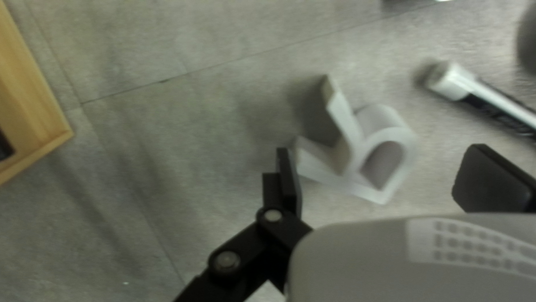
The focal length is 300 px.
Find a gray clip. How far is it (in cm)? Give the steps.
Location: (385, 120)
Endpoints: (336, 188), (376, 104)
Size in the image = sqrt((376 - 336)^2 + (188 - 104)^2) = 93 px
Physical size ≈ 6.1 cm
Distance = focal length * physical size / size in the image = 300 * 6.1 / 93 = 19.7 cm
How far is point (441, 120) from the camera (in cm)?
20.0
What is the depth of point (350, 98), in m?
0.197
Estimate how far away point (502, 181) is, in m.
0.123
